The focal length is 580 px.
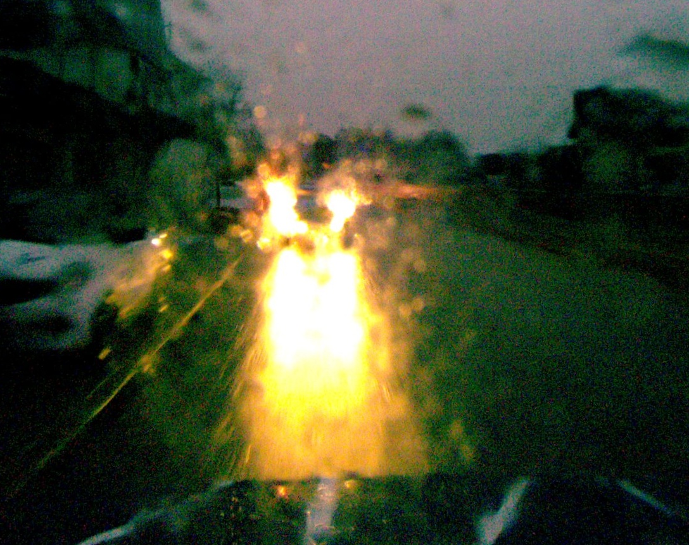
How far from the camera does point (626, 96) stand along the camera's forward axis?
60.6 meters

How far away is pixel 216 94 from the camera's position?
1662cm

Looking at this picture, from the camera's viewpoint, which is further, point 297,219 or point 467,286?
point 297,219

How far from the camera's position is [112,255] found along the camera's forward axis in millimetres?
5397

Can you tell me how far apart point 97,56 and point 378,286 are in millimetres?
11510

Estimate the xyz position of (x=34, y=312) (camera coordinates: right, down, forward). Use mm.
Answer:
(-2519, 313, 4685)

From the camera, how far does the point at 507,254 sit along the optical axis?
1316 cm

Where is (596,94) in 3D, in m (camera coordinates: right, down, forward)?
(27.41, -19.48, 61.77)

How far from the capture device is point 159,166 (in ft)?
71.2

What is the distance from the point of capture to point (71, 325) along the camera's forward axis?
15.6ft

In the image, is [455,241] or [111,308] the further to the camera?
[455,241]

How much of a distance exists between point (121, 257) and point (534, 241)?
11291 millimetres

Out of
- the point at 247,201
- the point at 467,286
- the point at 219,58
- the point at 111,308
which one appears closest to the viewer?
the point at 111,308

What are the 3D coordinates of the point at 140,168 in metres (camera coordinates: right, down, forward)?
(-6.79, -3.42, 18.59)

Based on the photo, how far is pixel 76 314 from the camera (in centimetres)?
481

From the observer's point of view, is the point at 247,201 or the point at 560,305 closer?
the point at 560,305

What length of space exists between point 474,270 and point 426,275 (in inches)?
40.4

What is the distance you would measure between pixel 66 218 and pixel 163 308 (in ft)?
7.91

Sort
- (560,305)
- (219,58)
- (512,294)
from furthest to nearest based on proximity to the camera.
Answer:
(219,58) → (512,294) → (560,305)

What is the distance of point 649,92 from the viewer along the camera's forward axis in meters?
59.9

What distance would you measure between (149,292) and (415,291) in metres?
4.37

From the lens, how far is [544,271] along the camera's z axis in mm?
10860

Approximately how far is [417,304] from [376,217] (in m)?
18.2
